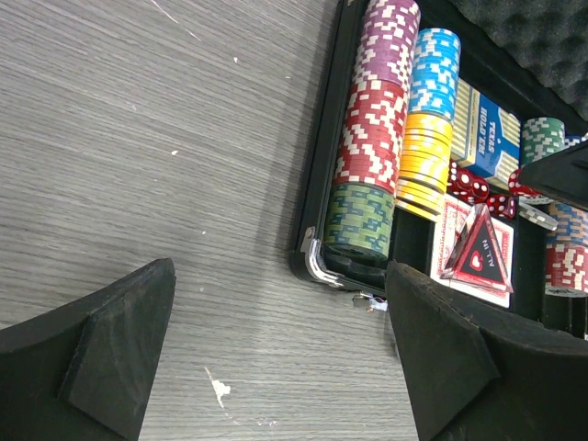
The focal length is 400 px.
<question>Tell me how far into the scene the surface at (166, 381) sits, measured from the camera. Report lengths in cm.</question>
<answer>approximately 19.4 cm</answer>
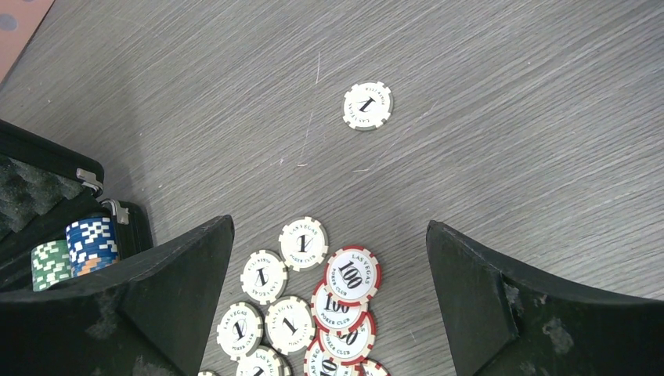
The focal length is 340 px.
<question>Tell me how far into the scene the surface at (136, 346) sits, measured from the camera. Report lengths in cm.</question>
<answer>approximately 8.0 cm</answer>
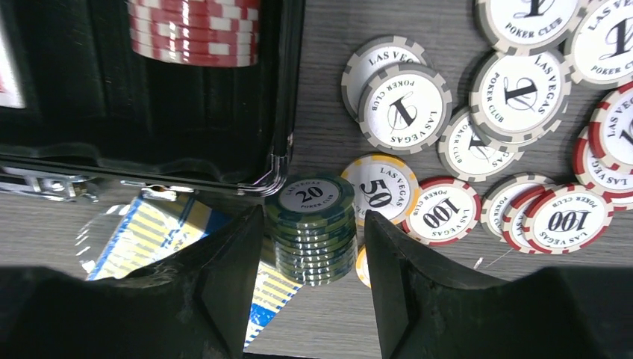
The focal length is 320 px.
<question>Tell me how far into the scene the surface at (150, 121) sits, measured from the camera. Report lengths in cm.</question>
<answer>approximately 12.6 cm</answer>
